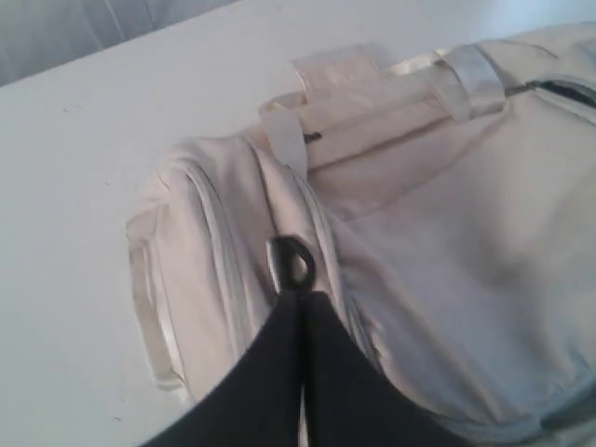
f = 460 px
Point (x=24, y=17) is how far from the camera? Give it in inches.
About 20.8 in.
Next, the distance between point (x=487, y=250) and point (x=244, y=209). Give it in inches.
The distance is about 10.2 in.
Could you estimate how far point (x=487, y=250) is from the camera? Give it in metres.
It's roughly 0.452 m from the lens.
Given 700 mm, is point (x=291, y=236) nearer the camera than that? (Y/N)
Y
